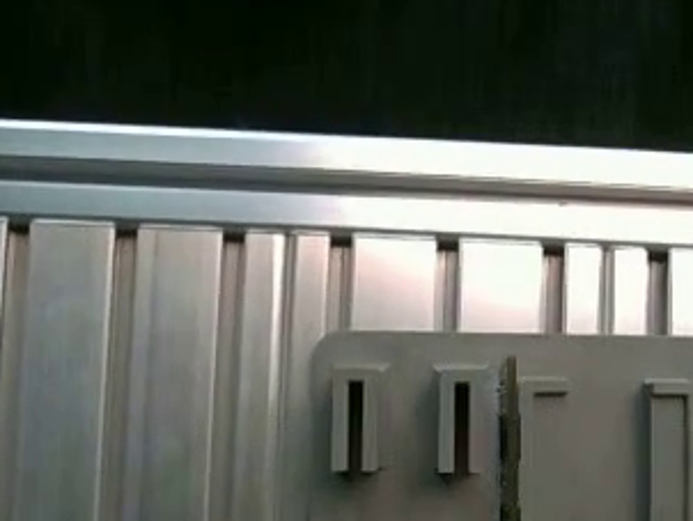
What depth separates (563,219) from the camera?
337 mm

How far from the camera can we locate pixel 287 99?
118.6cm

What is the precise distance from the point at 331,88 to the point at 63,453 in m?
0.90

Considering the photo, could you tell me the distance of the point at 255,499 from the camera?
327mm

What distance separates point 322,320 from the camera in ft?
1.10

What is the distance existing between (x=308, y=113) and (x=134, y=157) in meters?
0.84

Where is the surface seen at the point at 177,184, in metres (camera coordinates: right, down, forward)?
(-0.062, -0.027, 0.353)

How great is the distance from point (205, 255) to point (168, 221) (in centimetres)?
1.9

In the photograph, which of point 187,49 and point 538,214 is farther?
point 187,49

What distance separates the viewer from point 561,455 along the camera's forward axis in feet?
1.02

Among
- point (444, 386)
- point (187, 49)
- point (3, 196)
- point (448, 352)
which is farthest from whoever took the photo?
point (187, 49)

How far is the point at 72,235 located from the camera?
34.8 cm

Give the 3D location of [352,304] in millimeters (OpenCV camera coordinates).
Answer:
(2, 17, 337)

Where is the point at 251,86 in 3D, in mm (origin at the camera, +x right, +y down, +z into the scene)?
(-116, -215, 1192)

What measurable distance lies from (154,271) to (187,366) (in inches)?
1.44

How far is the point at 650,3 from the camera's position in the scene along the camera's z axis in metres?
1.19

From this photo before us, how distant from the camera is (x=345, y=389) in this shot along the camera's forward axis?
0.30 m

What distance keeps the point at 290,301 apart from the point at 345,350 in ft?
0.09

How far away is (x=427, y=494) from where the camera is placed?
1.042 feet

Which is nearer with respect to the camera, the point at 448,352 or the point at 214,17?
the point at 448,352

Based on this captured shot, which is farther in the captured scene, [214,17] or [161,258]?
[214,17]

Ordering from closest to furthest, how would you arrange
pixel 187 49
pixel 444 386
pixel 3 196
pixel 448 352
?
pixel 444 386 → pixel 448 352 → pixel 3 196 → pixel 187 49

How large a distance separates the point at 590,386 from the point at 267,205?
13.6cm
